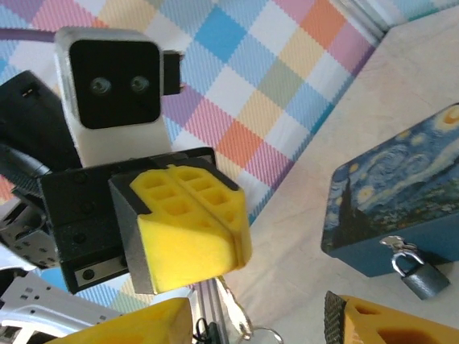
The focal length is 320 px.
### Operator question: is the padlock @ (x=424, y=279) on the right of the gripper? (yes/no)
Yes

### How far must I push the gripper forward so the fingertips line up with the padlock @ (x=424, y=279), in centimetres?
16.1 cm

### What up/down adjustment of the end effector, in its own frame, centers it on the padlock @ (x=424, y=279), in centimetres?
12.9 cm down

